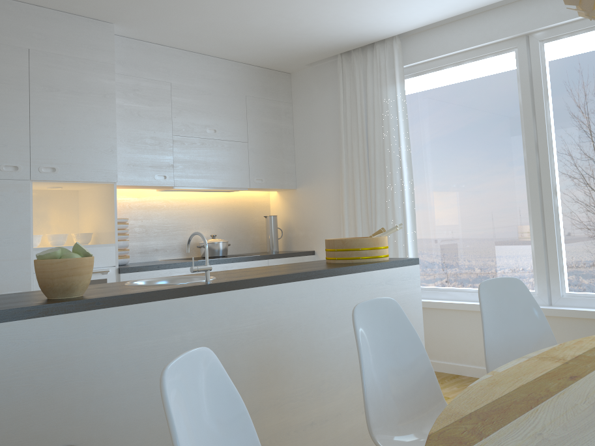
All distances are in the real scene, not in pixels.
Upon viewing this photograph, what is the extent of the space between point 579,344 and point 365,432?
141 cm

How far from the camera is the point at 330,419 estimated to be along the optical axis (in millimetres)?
2854

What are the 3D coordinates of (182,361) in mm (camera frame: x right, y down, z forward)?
(-242, 288, 1230)

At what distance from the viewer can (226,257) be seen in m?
4.82

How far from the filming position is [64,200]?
14.3 feet

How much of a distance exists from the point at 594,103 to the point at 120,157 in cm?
335

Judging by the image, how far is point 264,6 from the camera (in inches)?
153

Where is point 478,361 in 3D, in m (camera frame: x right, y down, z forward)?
(1.33, 1.02, 4.35)

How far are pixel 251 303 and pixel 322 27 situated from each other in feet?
8.68

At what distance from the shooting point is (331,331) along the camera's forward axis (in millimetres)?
2889

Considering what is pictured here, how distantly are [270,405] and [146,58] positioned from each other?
9.92ft

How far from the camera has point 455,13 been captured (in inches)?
166

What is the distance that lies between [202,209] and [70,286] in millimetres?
3259

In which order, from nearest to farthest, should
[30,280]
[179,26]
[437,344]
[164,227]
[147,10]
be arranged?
[30,280] → [147,10] → [179,26] → [437,344] → [164,227]

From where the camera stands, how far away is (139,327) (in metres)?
2.14

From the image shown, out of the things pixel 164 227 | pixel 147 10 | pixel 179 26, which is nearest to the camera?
pixel 147 10

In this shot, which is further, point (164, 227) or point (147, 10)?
point (164, 227)

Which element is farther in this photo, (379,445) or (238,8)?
(238,8)

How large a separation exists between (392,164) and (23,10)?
9.53ft

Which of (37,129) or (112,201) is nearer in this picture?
(37,129)

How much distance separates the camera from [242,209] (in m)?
5.62

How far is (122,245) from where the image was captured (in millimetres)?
4394

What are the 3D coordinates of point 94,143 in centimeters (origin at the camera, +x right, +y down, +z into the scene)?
(-140, -55, 394)
